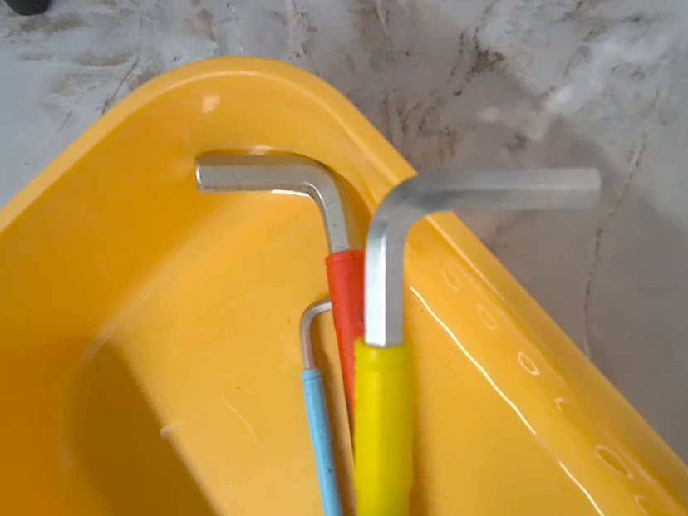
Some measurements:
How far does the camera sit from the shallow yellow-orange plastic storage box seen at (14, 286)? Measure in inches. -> About 6.8 inches.
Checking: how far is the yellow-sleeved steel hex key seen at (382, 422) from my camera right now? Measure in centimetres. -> Estimated at 8.6 centimetres.
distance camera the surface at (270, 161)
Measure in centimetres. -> Somewhere near 18.5 centimetres.
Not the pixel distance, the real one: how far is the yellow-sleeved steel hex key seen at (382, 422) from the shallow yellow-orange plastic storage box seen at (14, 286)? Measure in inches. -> Somewhere around 5.3 inches.
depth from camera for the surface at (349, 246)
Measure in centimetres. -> I'd say 18.1 centimetres.
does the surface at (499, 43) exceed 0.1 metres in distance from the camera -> yes
